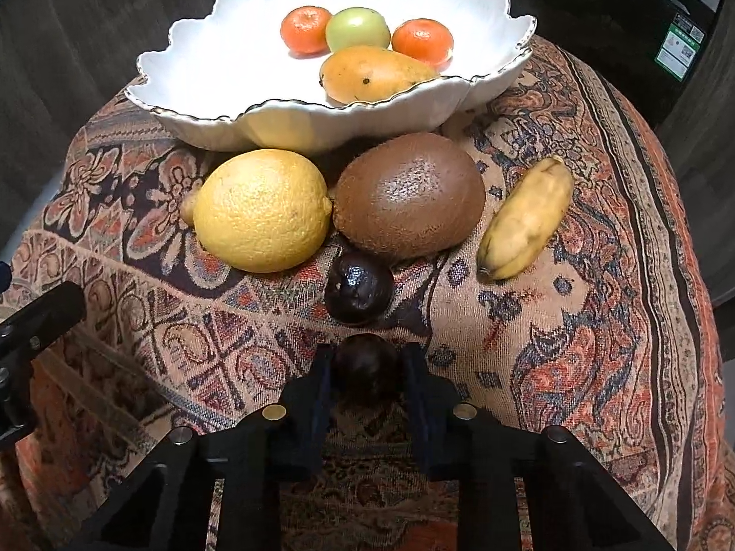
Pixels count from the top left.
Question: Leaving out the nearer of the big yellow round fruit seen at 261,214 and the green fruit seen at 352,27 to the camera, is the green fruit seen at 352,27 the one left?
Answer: yes

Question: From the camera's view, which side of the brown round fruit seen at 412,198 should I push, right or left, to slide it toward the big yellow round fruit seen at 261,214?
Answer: right

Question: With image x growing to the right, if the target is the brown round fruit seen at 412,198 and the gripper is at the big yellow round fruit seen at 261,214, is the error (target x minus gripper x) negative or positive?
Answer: positive

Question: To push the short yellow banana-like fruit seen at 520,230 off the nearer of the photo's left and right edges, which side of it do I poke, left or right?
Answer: left

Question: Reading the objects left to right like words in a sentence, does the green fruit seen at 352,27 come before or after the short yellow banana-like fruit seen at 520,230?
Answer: before

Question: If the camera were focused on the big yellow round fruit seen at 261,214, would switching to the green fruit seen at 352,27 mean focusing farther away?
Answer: yes

